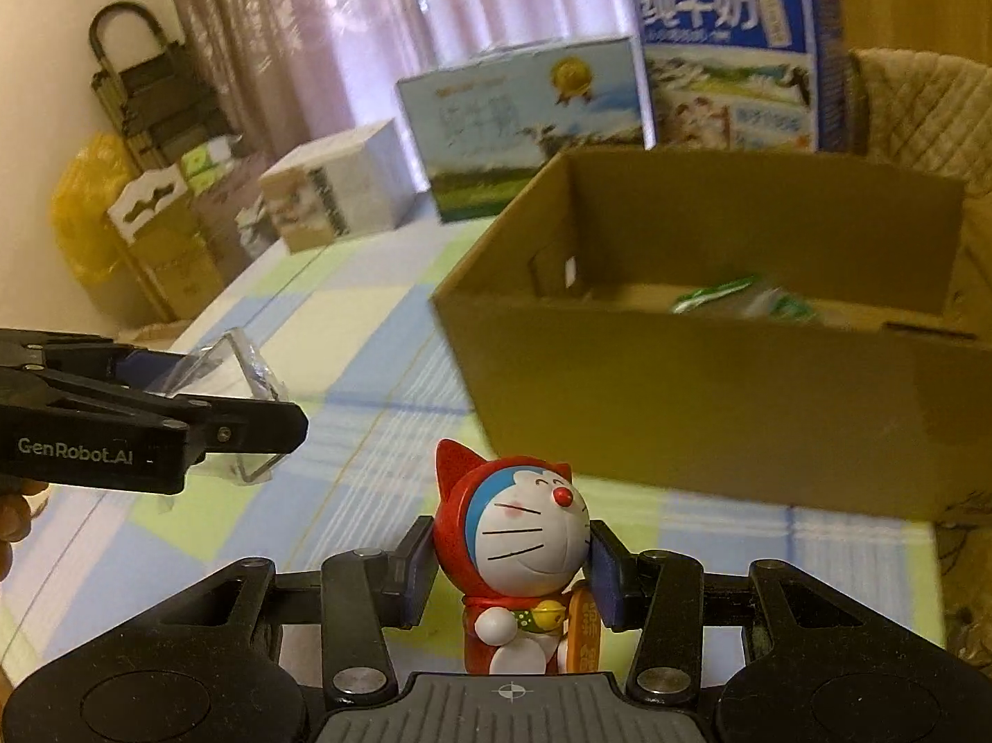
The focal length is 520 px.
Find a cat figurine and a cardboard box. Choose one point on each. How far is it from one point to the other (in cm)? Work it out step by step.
Cat figurine: at (510, 532), depth ≈ 11.4 cm
Cardboard box: at (887, 413), depth ≈ 18.8 cm
Difference across the image ≈ 17.0 cm
Depth difference = 18.8 − 11.4 = 7.4 cm
Distance = √(difference across the image² + depth difference²) = √(17.0² + 7.4²) = 18.5 cm
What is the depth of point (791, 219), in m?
0.337
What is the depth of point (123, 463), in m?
0.103
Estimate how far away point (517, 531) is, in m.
0.114
